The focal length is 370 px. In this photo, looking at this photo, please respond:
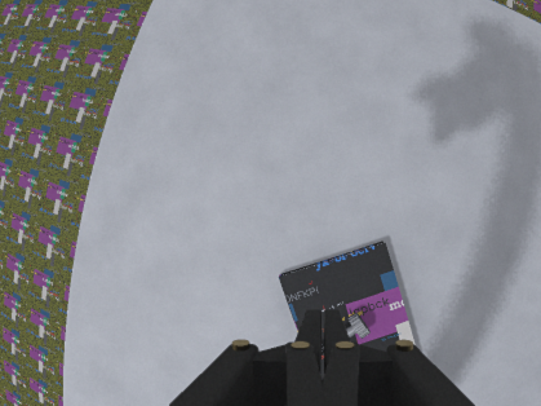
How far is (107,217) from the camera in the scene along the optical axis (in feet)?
1.499

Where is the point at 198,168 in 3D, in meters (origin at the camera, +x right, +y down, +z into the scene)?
(-0.088, -0.041, 0.440)

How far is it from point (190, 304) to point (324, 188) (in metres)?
0.219

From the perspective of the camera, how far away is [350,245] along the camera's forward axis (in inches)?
16.40

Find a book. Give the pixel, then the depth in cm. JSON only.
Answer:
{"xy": [351, 292], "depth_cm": 40.0}

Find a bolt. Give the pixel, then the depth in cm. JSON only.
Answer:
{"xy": [355, 327], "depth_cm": 37.3}

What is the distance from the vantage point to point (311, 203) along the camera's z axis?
422mm

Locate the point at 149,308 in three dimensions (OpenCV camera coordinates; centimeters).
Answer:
(-16.1, 13.6, 45.0)

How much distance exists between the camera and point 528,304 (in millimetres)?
385

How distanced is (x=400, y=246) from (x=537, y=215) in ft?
0.640

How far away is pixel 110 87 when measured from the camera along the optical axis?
141.7 cm

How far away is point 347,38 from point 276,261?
28.6cm

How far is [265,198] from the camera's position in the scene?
429mm

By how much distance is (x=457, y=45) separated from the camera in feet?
1.301

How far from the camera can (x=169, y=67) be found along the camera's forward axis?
445 mm
